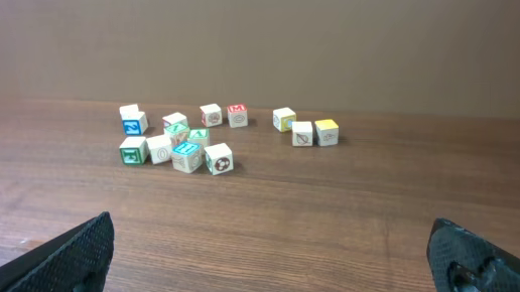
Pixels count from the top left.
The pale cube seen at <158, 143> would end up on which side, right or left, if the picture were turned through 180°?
right
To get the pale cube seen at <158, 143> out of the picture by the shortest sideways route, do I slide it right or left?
left
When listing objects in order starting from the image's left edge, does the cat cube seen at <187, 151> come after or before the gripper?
before
